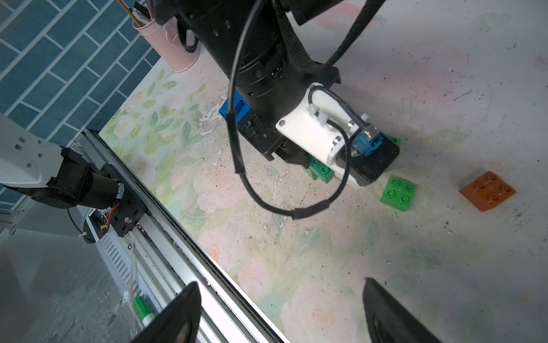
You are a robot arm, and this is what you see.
Aligning the TCP with the orange brick at x=488, y=191 requires a shift to the right.
Distance from the claw tips to the square green brick at x=398, y=192 is estimated at 0.222 meters.
In the gripper's forward direction, the gap from the tips to the orange brick at x=488, y=191 measures 0.130 meters.
